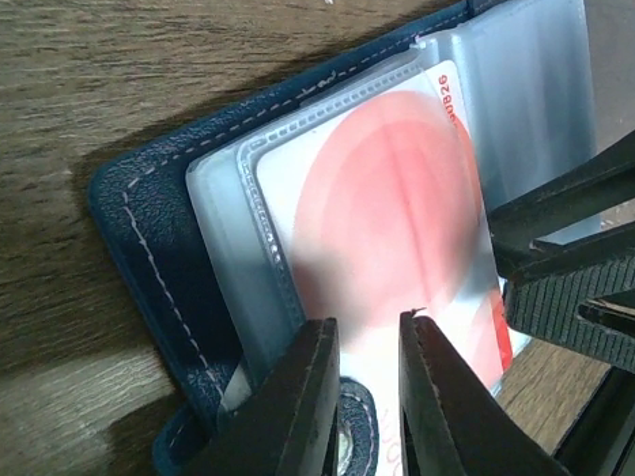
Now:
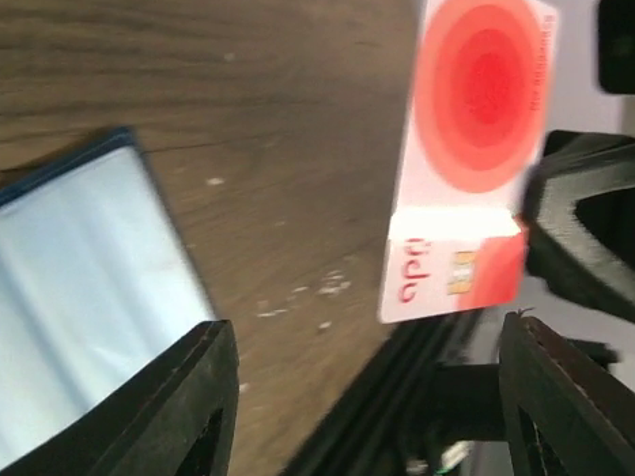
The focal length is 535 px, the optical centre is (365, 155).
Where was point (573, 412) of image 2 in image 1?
on the gripper
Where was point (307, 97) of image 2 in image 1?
out of view
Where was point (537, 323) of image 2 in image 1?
on the gripper
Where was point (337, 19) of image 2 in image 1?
out of view
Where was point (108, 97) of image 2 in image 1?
out of view
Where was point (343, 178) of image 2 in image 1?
out of view
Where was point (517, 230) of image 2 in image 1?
out of view
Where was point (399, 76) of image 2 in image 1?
out of view
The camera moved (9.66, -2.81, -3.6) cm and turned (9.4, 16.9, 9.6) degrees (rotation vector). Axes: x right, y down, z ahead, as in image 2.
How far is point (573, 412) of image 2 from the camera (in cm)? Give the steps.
In image 1: it moves with the camera, so can't triangulate
Depth by eye ≈ 6.3 cm
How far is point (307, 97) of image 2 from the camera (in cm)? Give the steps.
In image 1: out of view, so can't triangulate
Depth by eye ≈ 39.1 cm
